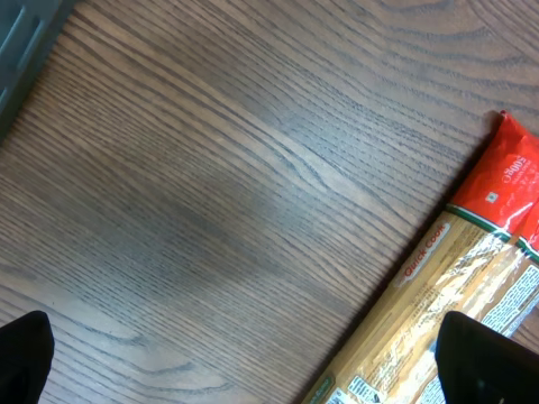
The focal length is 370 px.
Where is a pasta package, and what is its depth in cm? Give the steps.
Pixel: (513, 226)
Edges: (408, 259), (512, 331)
Span in the image = √((512 - 408)² + (331 - 259)²) = 126 px
True span ≈ 7.9 cm
Distance = focal length · true span / span in the image = 370 · 7.9 / 126 = 23.2 cm
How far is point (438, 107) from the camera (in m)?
0.23
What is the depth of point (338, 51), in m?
0.22
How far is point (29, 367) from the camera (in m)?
0.08
